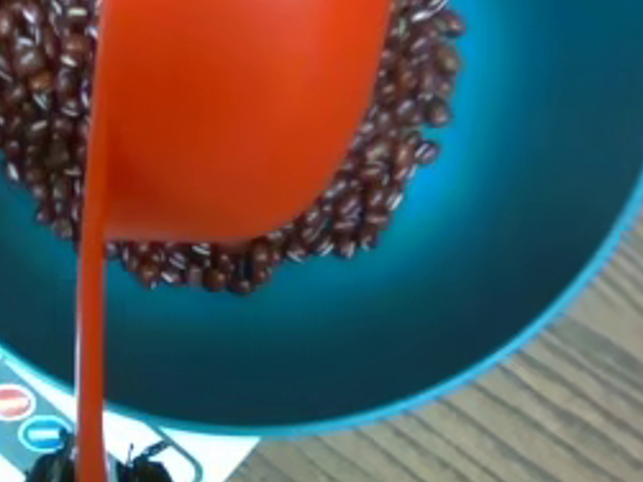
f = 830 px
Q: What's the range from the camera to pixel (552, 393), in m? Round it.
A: 0.29 meters
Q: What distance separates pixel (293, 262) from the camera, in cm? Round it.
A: 22 centimeters
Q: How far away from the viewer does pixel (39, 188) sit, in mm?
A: 203 millimeters
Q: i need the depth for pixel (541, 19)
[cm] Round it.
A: 21 centimeters
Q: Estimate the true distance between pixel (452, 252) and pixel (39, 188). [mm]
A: 103 millimeters
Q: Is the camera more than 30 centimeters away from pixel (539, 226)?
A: no
